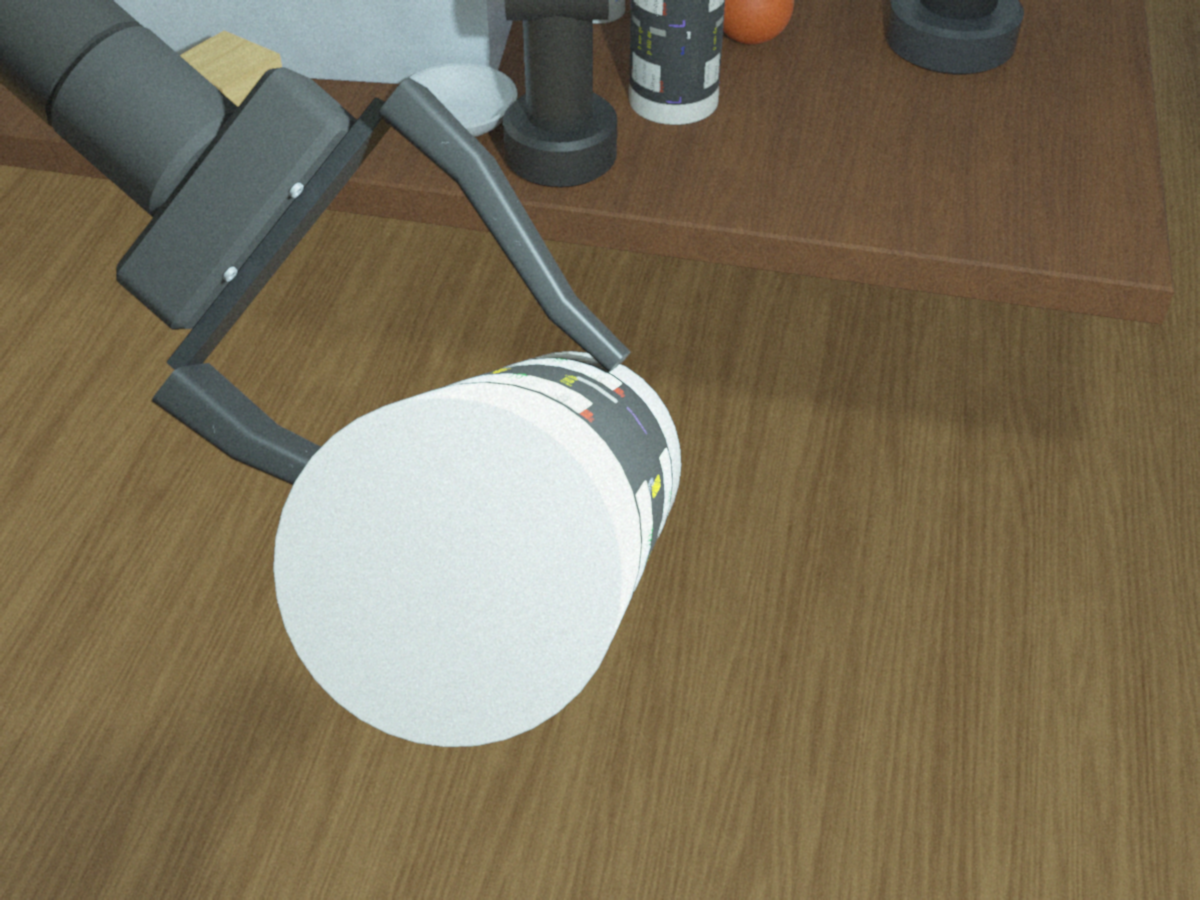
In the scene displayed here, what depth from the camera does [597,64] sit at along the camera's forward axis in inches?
40.60

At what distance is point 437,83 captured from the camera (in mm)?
989

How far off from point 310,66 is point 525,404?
775 mm

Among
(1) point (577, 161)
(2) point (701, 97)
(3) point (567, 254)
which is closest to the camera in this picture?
(1) point (577, 161)

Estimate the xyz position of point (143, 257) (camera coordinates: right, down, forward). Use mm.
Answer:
(-143, -60, 437)

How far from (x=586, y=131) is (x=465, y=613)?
65.6 centimetres

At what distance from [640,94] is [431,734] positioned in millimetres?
741

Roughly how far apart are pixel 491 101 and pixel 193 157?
1.894 feet

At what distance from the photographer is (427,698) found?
302 mm

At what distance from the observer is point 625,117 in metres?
0.983

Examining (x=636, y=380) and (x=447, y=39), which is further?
(x=447, y=39)

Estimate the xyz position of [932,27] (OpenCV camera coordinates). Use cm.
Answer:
(23.9, -30.3, 100.2)

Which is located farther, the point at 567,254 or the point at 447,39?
the point at 567,254

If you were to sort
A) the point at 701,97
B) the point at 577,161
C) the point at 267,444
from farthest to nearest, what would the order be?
the point at 701,97 → the point at 577,161 → the point at 267,444

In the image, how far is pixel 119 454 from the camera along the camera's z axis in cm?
191.3

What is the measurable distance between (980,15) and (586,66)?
0.318 meters

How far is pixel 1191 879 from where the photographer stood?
1.485 meters

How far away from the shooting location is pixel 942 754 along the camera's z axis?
1590 millimetres

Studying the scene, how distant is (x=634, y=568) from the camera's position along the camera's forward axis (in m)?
0.323

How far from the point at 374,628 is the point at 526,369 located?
106 millimetres

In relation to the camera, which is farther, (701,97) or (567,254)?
(567,254)

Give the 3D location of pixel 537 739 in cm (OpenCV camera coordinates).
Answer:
(-7.2, 33.2, 160.3)

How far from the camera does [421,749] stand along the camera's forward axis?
5.227ft
